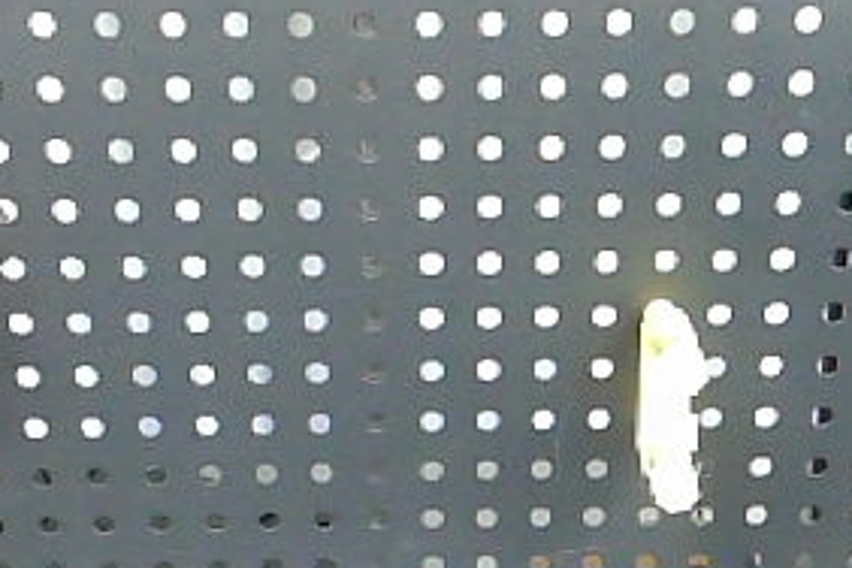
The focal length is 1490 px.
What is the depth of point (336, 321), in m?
0.406
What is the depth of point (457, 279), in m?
0.401
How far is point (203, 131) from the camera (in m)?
0.380
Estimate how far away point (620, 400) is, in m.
0.416
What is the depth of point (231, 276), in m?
0.396
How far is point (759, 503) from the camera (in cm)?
43.0
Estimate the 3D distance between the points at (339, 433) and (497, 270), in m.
0.065
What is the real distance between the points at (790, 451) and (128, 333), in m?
0.188
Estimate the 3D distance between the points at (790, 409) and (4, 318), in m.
0.217
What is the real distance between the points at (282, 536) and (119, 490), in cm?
4.9
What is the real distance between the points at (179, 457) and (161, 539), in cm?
2.8
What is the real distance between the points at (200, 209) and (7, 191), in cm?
5.0
